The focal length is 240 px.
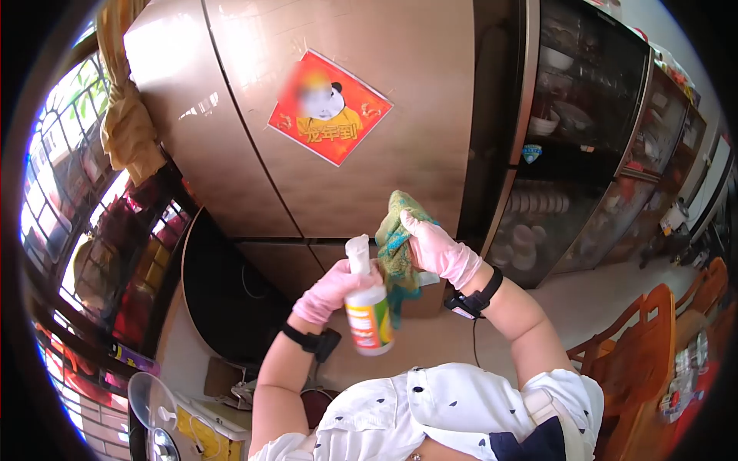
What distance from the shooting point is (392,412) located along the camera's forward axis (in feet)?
0.724

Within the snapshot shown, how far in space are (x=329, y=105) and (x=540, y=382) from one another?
0.569m

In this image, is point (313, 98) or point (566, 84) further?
point (566, 84)

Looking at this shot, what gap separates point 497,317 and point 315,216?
57.3cm

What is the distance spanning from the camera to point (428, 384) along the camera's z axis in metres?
0.265

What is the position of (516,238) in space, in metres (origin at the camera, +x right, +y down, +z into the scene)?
(0.737, 0.023, 1.162)

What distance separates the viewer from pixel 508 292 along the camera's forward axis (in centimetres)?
33.3

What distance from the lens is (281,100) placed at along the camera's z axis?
16.10 inches

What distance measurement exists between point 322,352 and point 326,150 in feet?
1.417

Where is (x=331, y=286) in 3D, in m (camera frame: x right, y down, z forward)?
(-0.081, 0.083, 0.365)

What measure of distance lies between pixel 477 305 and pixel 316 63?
1.707 feet

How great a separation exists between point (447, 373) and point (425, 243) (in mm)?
197

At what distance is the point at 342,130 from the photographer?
18.33 inches

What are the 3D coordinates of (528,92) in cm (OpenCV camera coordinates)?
(39.0, -37.8, 46.1)

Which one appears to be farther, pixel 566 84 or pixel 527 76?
pixel 566 84

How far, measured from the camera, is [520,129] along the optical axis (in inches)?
21.99

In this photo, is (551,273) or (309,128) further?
(551,273)

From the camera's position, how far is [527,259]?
1255 mm

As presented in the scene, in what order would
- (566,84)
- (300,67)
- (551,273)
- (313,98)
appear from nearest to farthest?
(300,67) < (313,98) < (566,84) < (551,273)

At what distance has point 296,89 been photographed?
1.273 ft

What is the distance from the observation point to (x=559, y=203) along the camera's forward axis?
0.900 meters

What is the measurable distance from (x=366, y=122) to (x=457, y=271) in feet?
1.106

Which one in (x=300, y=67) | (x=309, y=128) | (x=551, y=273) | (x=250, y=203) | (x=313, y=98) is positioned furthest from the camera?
(x=551, y=273)
